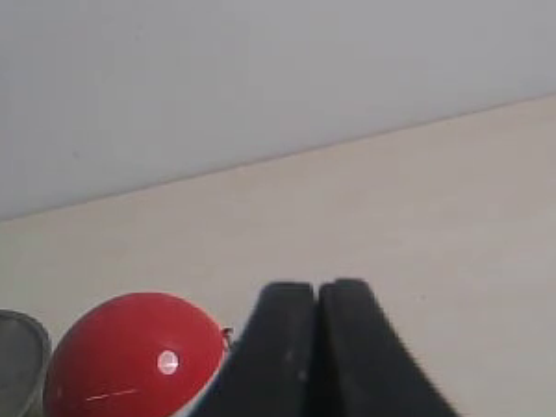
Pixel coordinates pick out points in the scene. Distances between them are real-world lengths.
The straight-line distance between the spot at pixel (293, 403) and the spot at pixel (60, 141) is 27 inches.
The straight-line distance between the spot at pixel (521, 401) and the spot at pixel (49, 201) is 19 inches.
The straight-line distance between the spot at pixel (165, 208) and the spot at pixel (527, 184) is 11 inches.
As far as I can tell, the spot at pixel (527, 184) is 23 inches from the camera.
